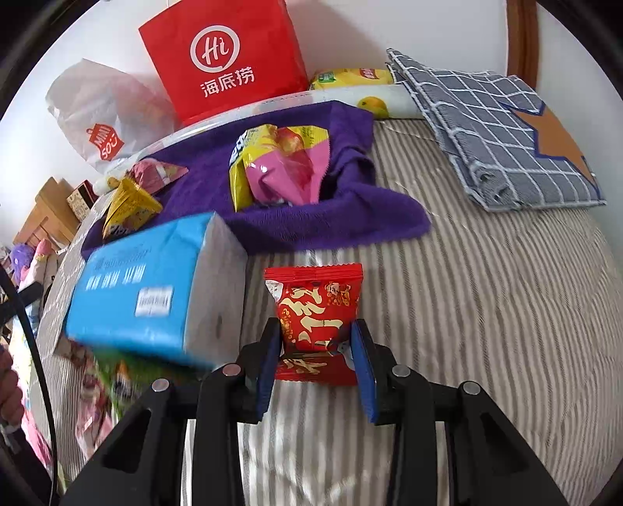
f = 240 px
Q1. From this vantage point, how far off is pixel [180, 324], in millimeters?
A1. ~95 millimeters

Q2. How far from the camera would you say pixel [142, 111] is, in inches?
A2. ~11 inches

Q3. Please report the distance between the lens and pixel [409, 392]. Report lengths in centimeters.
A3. ~6 centimeters

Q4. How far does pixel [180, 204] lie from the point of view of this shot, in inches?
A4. ~10 inches

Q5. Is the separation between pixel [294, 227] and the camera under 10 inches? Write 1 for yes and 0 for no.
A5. 1

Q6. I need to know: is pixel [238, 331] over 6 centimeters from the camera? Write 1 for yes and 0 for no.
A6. 1

